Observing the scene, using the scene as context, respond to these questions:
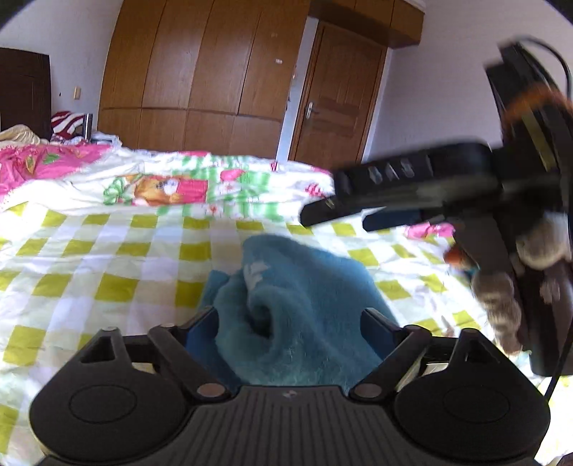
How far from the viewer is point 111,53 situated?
1356 mm

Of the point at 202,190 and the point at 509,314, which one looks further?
the point at 202,190

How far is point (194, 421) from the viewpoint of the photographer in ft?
0.155

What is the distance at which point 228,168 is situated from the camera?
0.804m

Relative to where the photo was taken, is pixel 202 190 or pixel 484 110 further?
pixel 484 110

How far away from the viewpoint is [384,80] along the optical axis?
2.561 m

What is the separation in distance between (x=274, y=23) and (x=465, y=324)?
2.379 metres

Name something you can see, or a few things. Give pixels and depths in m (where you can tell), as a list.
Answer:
- door (337, 100): 2.575 m
- green-checked bedspread (107, 280): 0.294 m
- small teal fleece garment (304, 305)

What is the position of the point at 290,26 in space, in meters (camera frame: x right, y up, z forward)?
(0.016, 1.859, 1.659)

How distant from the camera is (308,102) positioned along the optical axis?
8.249 ft

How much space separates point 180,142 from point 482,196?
2.227m

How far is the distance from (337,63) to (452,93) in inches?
50.67

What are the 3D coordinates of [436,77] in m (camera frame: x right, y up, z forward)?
(1.381, 1.605, 1.839)

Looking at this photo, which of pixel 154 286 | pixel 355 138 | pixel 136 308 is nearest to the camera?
pixel 136 308

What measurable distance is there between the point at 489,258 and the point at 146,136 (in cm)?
230.4

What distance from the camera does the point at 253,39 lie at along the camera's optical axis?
5.419ft

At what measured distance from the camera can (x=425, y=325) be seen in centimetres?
35.8

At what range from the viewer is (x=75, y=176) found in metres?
0.613
